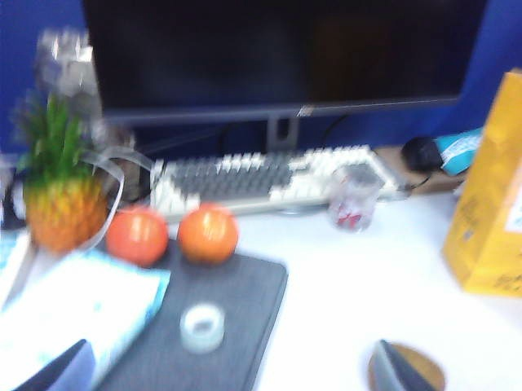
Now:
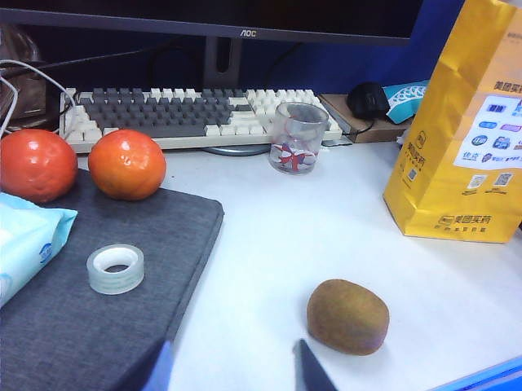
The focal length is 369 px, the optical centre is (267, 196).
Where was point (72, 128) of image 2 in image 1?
[161, 201]
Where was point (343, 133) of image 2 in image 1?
[398, 189]
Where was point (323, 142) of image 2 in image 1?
[378, 199]
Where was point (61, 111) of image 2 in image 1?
[151, 187]
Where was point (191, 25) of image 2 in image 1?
[256, 111]
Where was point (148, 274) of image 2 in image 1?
[227, 332]
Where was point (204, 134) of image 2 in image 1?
[268, 200]
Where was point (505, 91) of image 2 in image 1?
out of view
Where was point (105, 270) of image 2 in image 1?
[193, 329]
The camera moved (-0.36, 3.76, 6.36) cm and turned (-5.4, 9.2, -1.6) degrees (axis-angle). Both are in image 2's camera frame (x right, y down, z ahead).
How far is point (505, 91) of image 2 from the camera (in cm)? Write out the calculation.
Same point in image 1: out of view, so can't triangulate
Depth by eye ~ 37.1 cm
